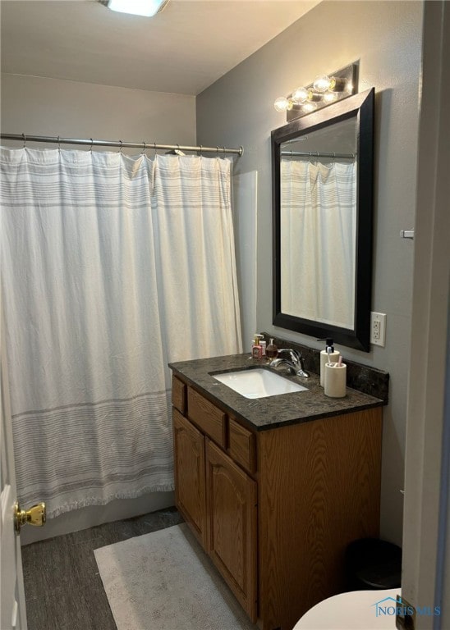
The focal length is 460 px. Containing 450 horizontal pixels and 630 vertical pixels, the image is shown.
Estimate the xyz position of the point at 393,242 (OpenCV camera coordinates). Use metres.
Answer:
(0.63, -0.27, 1.72)

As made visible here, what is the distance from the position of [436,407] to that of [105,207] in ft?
7.22

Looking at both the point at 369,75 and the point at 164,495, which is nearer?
the point at 369,75

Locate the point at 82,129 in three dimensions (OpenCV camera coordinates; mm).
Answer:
(-868, -1134, 2826)

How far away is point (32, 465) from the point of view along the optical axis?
93.6 inches

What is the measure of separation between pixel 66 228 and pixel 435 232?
2.15 metres

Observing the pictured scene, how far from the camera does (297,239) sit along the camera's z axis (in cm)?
226

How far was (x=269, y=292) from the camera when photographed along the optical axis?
252cm

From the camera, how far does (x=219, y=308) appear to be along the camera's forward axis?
2736 mm

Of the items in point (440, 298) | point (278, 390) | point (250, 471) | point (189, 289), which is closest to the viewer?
point (440, 298)

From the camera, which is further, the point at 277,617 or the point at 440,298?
the point at 277,617

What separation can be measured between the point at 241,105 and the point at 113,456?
209cm

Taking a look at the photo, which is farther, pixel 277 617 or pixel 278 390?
pixel 278 390

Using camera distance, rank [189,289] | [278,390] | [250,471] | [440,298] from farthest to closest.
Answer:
[189,289], [278,390], [250,471], [440,298]

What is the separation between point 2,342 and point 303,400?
1.17 metres

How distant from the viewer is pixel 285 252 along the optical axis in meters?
2.35

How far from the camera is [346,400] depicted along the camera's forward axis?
1.81 meters

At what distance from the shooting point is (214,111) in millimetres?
2902

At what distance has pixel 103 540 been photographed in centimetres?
245

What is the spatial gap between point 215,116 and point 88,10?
42.2 inches

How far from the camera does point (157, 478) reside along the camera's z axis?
268 centimetres

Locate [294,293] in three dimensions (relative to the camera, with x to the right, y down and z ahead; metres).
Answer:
(0.35, -0.11, 2.31)

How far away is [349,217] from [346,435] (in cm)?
88
